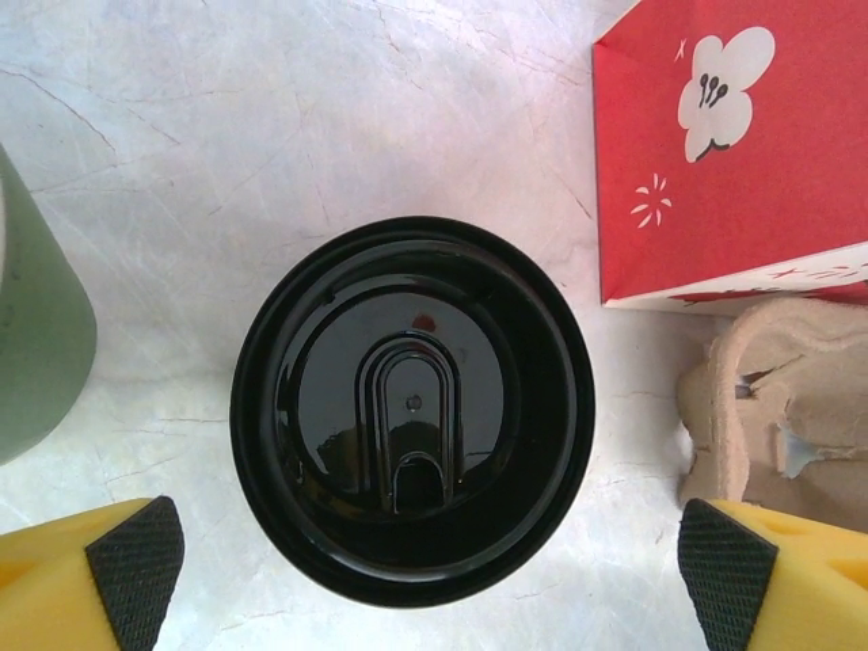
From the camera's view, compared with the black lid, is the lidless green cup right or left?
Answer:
Left.
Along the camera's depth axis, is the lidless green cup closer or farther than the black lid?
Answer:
Closer.
